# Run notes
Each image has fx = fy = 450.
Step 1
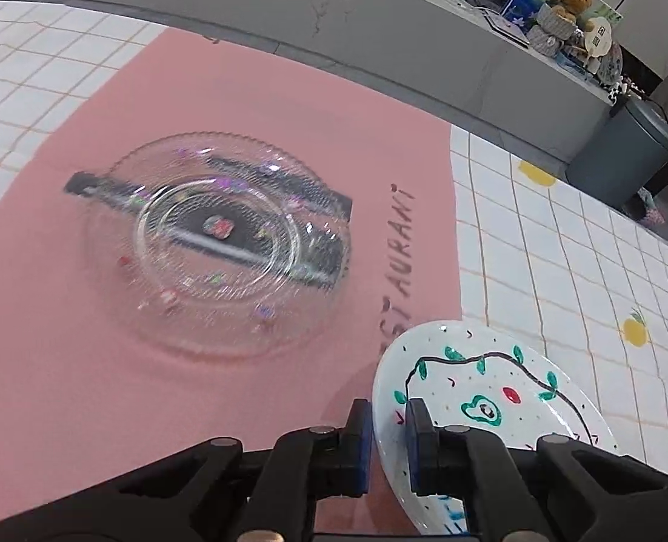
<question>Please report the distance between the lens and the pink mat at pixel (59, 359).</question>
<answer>18.0 centimeters</answer>
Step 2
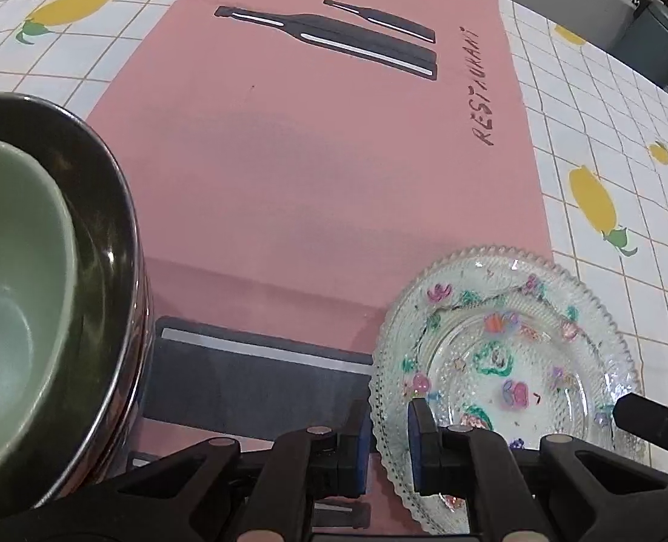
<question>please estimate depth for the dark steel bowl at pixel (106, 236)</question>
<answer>10.0 centimeters</answer>
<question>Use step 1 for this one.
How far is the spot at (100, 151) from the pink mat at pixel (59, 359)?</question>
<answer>14.3 centimeters</answer>
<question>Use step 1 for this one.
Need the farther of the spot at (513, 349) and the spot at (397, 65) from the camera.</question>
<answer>the spot at (397, 65)</answer>
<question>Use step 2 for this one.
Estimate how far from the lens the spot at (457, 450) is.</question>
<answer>10.0 centimeters</answer>
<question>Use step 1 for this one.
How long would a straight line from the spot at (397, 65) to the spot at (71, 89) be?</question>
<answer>123.9 centimeters</answer>
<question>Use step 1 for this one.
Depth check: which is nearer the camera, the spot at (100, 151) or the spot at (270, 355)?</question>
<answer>the spot at (270, 355)</answer>
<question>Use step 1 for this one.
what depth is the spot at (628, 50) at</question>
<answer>135.2 centimeters</answer>
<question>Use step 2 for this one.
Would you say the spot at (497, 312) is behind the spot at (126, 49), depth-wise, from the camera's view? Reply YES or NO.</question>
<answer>NO</answer>
